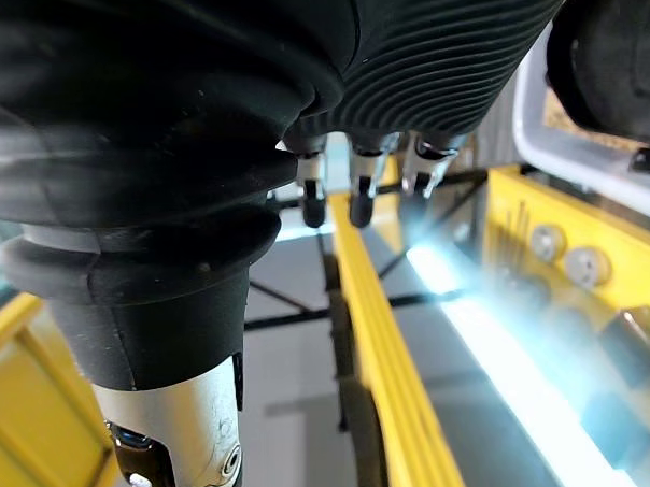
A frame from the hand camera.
the point at <156, 351> distance from viewpoint = 2.7 in
camera-to-point at <196, 123> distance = 2.0 in
the point at <266, 169> distance to camera = 2.6 in
the point at <236, 457> depth (from camera) = 3.7 in
the point at <217, 448> depth (from camera) = 3.5 in
depth reading for the point at <380, 137> = 5.6 in
the point at <217, 448> distance from the point at <266, 169> = 3.1 in
line length the point at <380, 137> to the point at <264, 247> = 3.7 in
